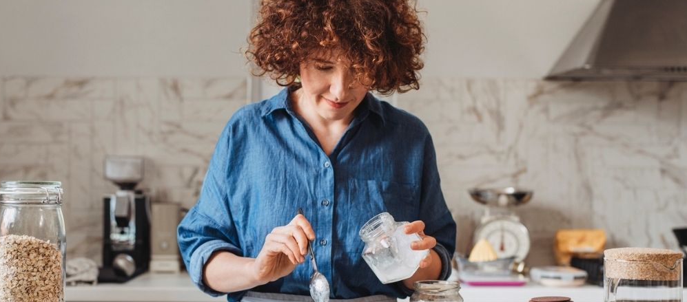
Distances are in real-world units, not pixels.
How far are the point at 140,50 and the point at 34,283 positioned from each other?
89.4 inches

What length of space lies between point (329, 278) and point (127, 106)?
1985 mm

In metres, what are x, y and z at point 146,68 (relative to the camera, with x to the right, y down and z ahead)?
(-0.81, -0.34, 3.43)

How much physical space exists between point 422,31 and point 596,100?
1939 millimetres

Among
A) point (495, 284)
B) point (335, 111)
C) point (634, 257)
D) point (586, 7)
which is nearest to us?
point (634, 257)

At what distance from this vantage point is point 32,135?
3.41 metres

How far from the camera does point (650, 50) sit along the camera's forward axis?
3.13 meters

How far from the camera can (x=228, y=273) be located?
162 cm

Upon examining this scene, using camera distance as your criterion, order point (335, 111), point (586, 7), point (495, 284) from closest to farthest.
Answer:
point (335, 111), point (495, 284), point (586, 7)

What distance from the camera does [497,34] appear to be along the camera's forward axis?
3.47 meters

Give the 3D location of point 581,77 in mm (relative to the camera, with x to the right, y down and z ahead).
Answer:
(955, -295, 3402)

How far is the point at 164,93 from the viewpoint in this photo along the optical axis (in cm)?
343

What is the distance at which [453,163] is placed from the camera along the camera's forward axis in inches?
137

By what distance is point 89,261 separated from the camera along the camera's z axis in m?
2.94

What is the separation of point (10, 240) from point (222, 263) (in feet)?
1.57

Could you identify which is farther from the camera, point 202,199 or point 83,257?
point 83,257

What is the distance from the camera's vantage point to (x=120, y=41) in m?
3.42

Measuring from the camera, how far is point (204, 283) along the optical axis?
1698 millimetres

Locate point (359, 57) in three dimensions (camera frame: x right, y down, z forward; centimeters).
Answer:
(3, -18, 160)

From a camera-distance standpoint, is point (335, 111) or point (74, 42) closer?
point (335, 111)

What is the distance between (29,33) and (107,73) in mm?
350

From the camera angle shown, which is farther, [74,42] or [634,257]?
[74,42]

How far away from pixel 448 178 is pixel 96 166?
144cm
